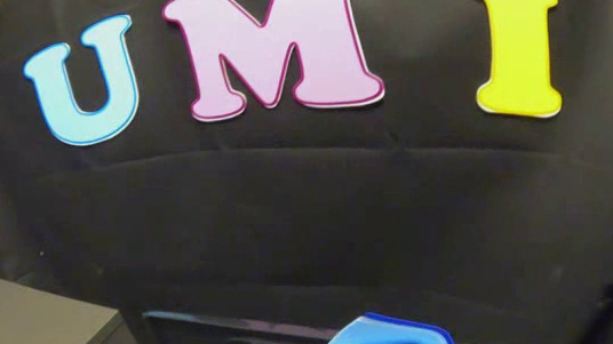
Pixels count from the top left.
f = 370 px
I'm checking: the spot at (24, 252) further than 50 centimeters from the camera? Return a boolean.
True
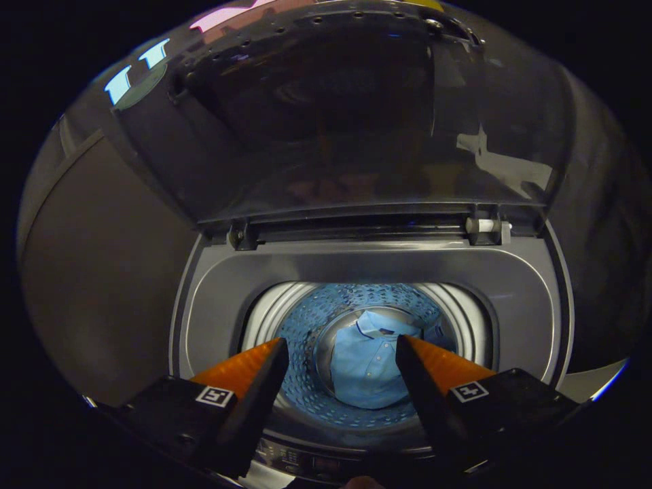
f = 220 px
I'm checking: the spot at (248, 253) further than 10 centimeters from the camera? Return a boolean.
True
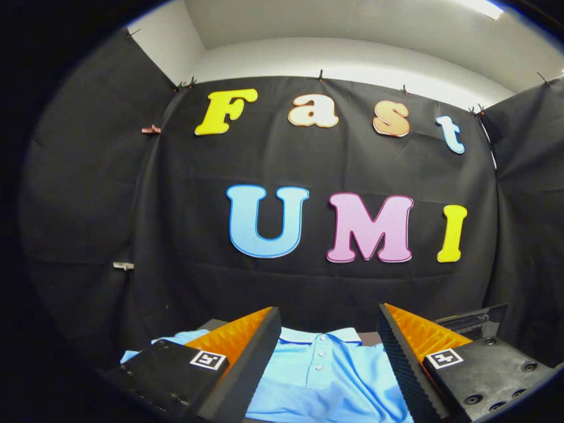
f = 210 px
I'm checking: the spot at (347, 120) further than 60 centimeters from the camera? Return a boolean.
True
